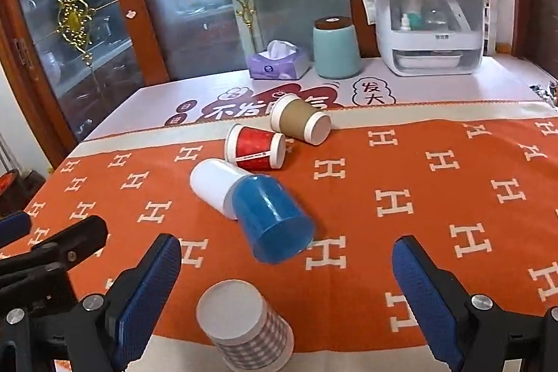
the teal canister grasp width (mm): 109
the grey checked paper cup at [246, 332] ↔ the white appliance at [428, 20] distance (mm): 696
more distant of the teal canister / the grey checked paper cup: teal canister
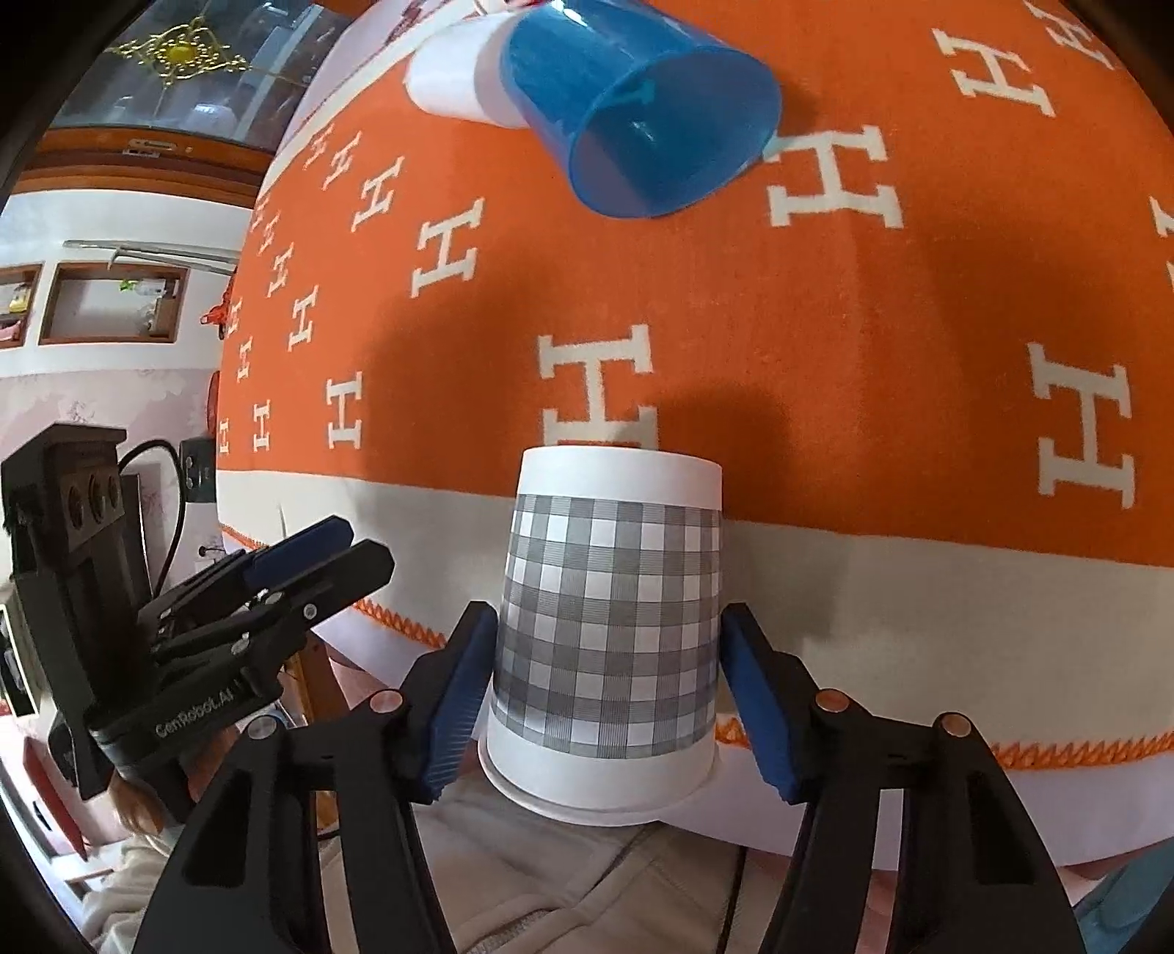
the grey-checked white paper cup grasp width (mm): 52
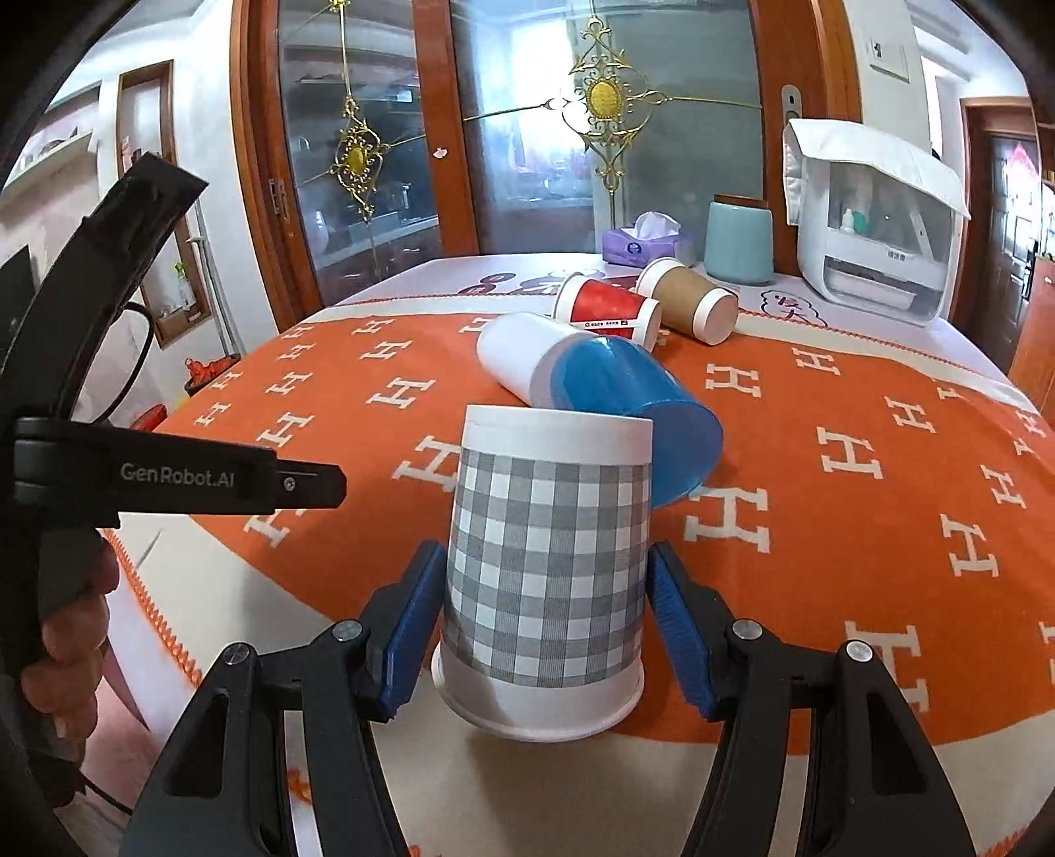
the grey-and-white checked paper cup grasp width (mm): 53
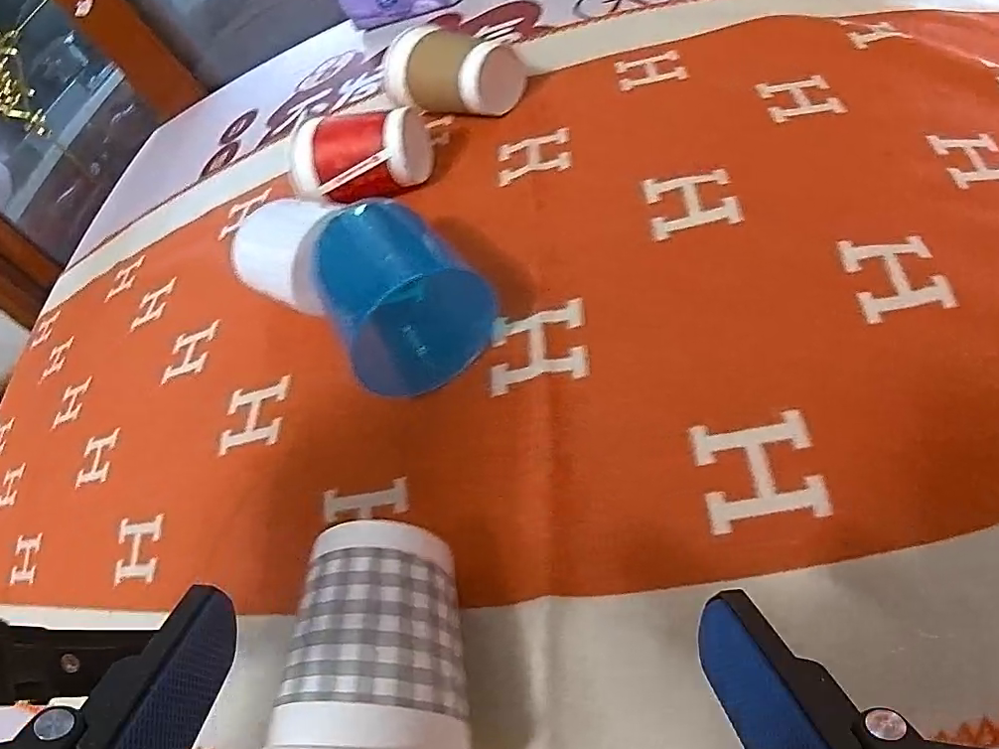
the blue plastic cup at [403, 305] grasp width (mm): 66
